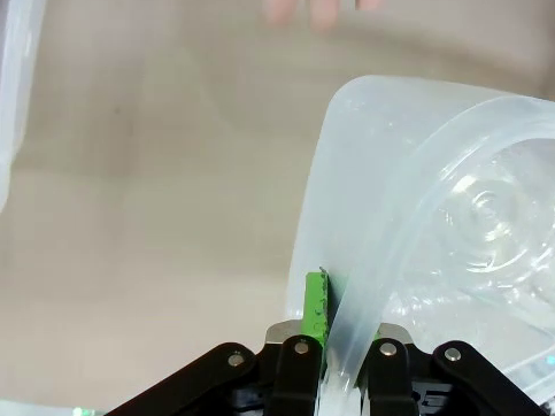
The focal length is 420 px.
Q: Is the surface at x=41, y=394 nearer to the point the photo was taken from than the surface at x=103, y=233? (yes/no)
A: No
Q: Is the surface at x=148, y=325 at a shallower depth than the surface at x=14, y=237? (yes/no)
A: No
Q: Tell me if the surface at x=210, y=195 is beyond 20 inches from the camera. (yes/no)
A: No
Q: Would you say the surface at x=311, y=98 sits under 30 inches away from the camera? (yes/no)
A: Yes
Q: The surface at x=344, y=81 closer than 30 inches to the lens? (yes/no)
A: Yes
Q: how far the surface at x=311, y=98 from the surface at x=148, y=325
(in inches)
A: 10.1
